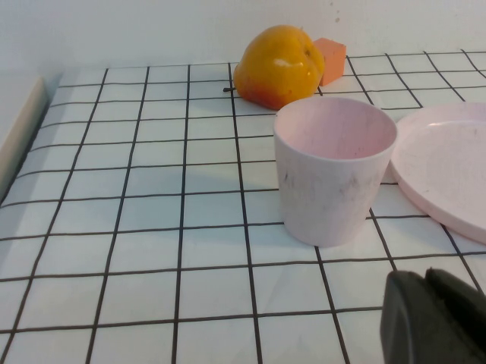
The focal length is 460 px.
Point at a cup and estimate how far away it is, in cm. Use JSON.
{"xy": [335, 178], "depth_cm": 27.3}
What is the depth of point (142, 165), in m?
0.405
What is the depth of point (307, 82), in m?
0.449
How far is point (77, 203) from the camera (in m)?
0.367
